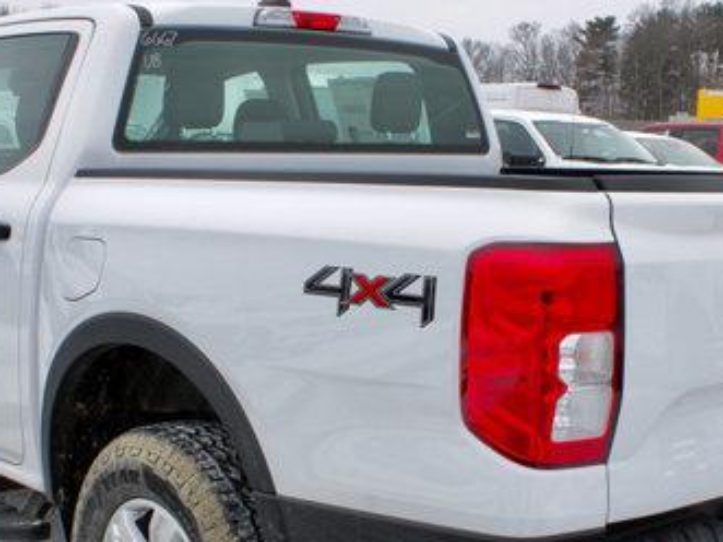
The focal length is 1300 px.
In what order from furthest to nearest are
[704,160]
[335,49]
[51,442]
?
[704,160] → [335,49] → [51,442]

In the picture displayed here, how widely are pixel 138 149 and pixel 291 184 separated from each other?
850 mm

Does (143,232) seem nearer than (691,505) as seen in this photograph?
No

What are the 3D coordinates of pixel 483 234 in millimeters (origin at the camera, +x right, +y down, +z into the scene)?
(225, -66, 2388)

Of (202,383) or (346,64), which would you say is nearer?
(202,383)

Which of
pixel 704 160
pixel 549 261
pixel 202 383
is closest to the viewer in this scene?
pixel 549 261

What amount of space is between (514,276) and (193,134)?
5.30ft

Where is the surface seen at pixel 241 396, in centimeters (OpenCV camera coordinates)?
(-26, 27, 280)

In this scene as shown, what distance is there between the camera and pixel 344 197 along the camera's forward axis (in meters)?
2.69

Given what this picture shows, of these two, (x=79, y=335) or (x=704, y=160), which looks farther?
(x=704, y=160)

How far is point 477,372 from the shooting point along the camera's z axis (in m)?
2.37

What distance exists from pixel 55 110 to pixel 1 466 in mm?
1048

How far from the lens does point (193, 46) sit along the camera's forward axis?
12.4ft

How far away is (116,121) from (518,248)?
157 centimetres

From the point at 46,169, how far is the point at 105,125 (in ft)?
0.68

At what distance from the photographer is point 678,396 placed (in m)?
2.49

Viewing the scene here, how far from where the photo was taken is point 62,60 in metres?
3.73

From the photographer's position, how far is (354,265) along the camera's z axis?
2.57 m

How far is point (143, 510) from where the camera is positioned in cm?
310

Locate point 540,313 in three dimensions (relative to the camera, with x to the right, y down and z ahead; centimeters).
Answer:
(32, 8, 233)

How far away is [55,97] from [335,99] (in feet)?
2.99

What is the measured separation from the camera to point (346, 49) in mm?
4230

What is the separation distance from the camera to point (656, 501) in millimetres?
2483
